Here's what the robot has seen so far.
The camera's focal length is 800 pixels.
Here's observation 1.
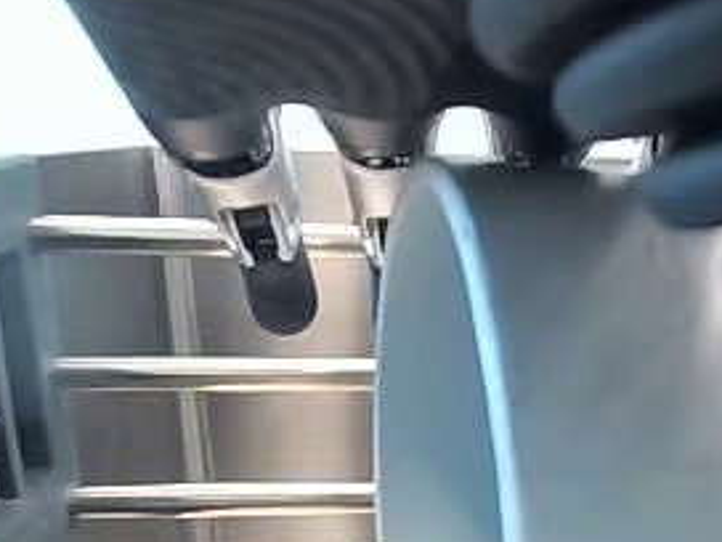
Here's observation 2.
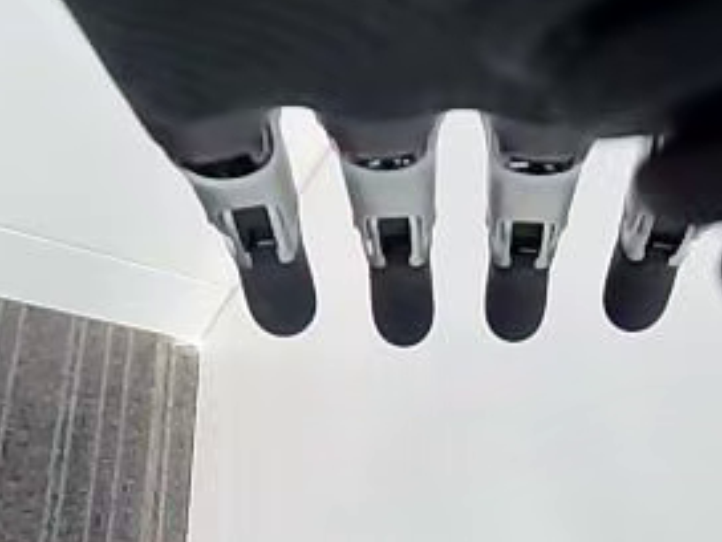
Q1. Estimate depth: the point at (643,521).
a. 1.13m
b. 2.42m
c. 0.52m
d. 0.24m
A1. d. 0.24m

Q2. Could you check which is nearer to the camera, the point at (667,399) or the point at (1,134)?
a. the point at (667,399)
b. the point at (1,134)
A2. a. the point at (667,399)

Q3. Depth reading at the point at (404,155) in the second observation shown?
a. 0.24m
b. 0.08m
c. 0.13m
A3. c. 0.13m

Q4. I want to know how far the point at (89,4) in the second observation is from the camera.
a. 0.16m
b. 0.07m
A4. b. 0.07m

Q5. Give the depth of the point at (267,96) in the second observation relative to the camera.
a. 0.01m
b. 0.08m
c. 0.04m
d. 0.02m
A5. b. 0.08m

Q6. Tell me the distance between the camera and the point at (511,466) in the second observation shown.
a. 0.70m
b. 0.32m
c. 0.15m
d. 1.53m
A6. b. 0.32m

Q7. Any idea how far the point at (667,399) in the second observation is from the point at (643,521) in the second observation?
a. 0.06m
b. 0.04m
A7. b. 0.04m

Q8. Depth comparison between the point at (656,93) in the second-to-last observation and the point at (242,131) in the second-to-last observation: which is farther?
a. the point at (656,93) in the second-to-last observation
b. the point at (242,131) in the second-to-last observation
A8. b. the point at (242,131) in the second-to-last observation

